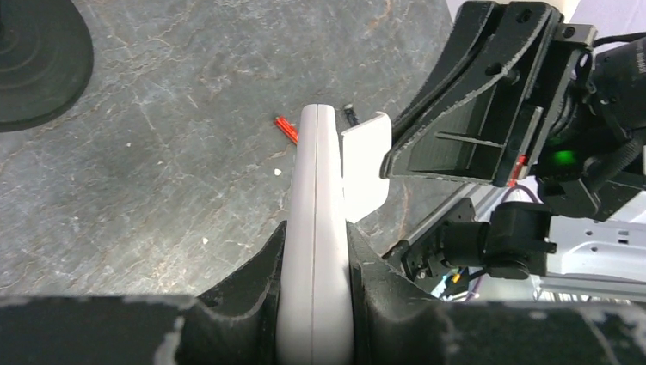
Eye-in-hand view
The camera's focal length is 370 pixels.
<question>How far away does the surface at (192, 21) sit from the point where this was shot?
A) 32.3 centimeters
B) 65.3 centimeters</question>
<answer>A</answer>
<question>What distance separates the black round-based stand seen at (13, 54) from the camera?
A) 12.3 centimeters
B) 22.3 centimeters
C) 6.8 centimeters
D) 40.4 centimeters</question>
<answer>B</answer>
<question>how far away is the surface at (378, 232) from the white remote control seen at (316, 183)
A) 35.3 centimeters
B) 7.5 centimeters
C) 21.1 centimeters
D) 12.6 centimeters</question>
<answer>A</answer>
